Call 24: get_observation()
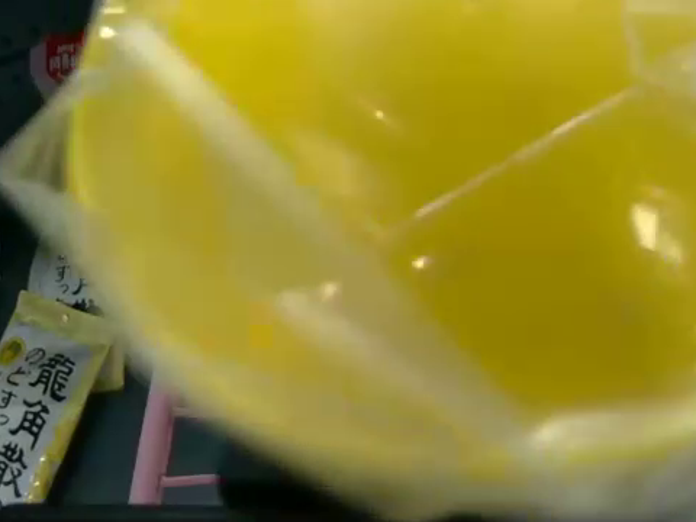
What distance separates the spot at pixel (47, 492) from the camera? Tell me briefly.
Approximately 39.9 cm.
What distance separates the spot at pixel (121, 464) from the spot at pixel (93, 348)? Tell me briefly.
Roughly 9.7 cm in a straight line.
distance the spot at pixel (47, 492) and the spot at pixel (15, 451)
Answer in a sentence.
I get 4.4 cm.
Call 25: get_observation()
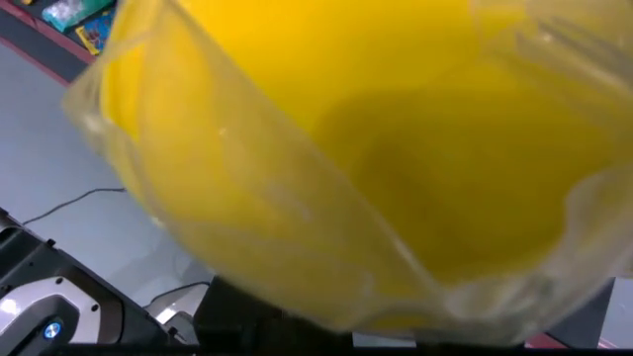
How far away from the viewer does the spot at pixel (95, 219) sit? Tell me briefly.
132.7 cm.
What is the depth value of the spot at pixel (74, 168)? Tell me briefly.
Maybe 141.4 cm.
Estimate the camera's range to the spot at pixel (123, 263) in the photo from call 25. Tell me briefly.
Roughly 124.7 cm.
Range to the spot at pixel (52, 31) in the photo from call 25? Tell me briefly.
Estimated at 105.4 cm.
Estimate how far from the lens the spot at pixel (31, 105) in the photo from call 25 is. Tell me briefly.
156.1 cm.
